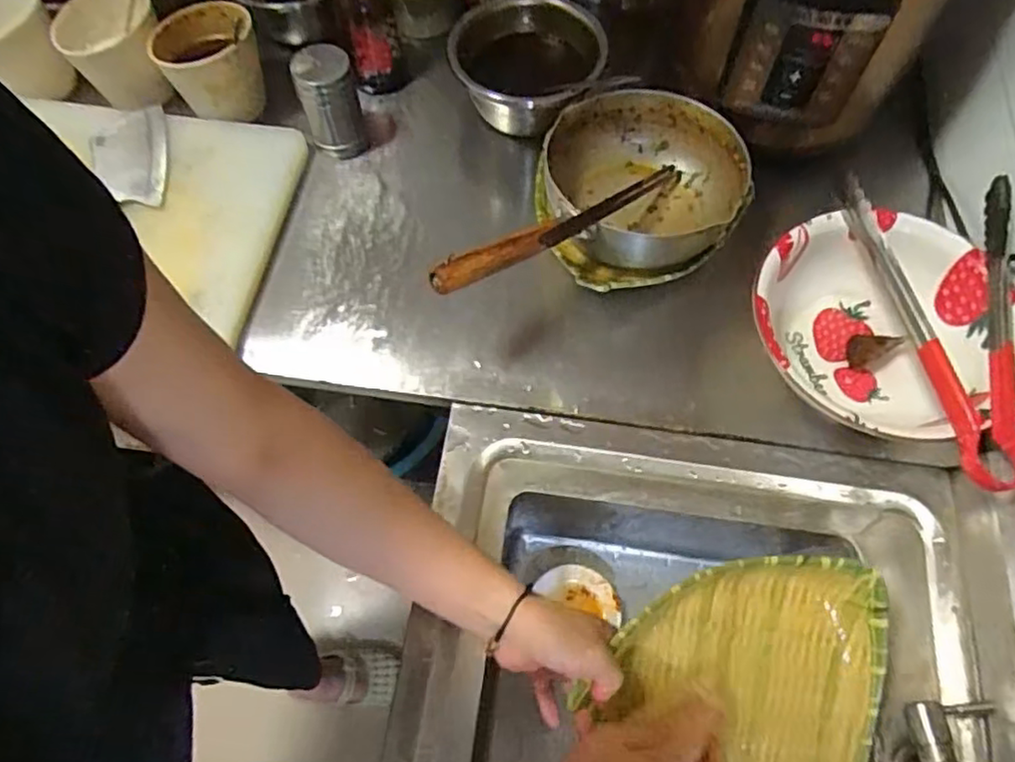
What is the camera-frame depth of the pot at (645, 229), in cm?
68.6
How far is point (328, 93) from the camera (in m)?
0.700
